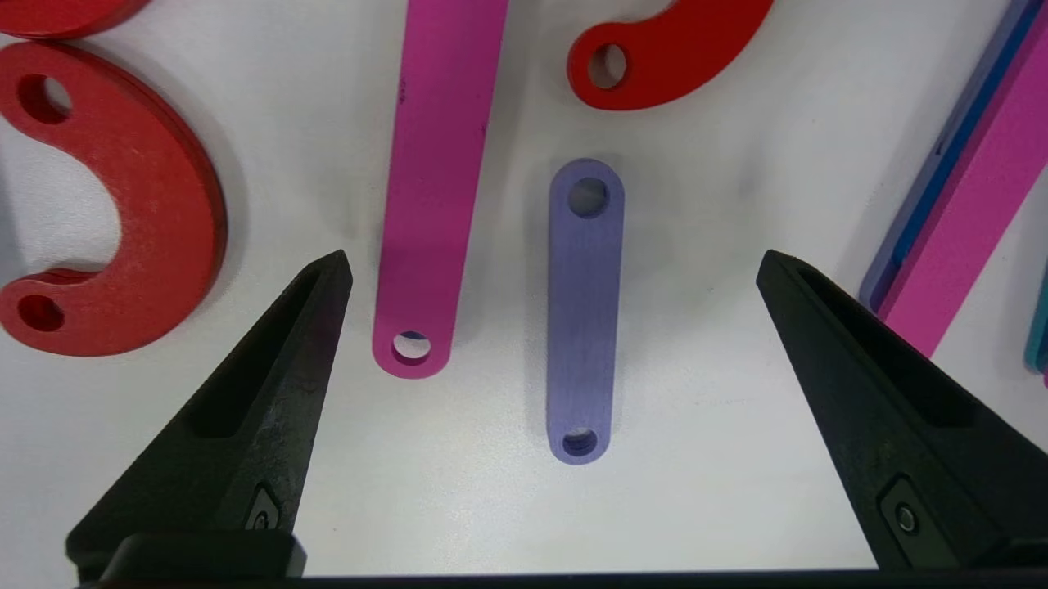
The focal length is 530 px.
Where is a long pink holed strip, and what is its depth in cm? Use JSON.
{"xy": [453, 31], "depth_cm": 10.6}
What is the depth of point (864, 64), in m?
0.127
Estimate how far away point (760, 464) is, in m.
0.170
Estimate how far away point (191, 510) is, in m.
0.064
